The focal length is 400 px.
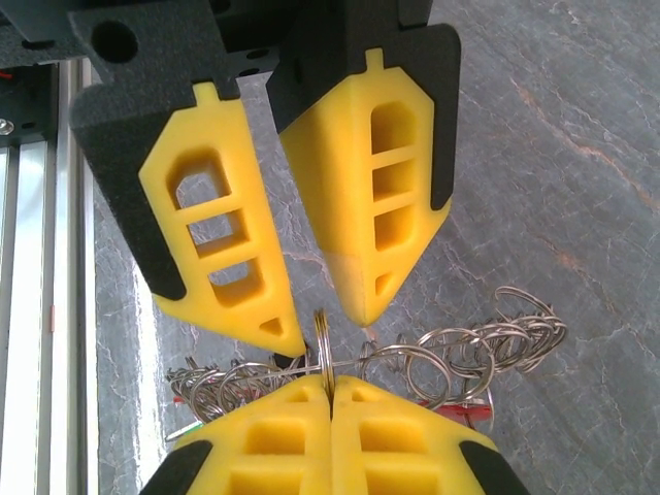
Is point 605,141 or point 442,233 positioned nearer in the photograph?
point 442,233

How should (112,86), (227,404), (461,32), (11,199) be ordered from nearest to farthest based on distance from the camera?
(112,86) → (227,404) → (11,199) → (461,32)

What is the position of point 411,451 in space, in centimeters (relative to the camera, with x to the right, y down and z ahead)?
(1.4, 3.7, 7.1)

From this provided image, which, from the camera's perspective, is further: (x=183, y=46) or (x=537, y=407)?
(x=537, y=407)

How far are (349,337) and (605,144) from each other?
0.291 meters

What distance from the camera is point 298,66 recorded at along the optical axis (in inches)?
3.87

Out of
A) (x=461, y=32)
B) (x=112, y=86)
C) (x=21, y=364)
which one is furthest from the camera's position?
(x=461, y=32)

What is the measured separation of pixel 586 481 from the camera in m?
0.260

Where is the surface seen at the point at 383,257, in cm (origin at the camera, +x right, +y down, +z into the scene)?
(1.2, 0.3, 9.8)

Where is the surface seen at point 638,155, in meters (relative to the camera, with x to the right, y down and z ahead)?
(0.273, -0.080, 0.358)

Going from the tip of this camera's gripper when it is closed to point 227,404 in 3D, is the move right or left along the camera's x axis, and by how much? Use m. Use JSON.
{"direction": "left", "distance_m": 0.038}

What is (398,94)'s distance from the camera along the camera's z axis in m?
0.083

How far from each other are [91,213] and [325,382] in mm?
304

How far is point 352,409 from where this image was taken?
73 mm

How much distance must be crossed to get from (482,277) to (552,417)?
0.105 meters

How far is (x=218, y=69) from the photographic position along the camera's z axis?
68 millimetres

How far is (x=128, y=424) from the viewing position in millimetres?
261

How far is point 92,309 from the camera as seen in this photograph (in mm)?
289

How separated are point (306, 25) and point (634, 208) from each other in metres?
0.361

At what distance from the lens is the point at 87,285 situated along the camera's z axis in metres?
0.296

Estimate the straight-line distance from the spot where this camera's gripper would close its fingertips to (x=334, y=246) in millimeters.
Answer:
38

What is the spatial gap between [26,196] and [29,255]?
53 millimetres

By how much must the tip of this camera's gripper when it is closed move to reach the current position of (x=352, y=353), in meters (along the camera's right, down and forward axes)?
(0.012, 0.042, 0.191)

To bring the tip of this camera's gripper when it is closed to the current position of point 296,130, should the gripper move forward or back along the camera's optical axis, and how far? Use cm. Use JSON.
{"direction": "forward", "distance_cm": 1.9}

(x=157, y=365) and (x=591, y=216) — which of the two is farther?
(x=591, y=216)

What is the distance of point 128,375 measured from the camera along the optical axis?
0.272 meters
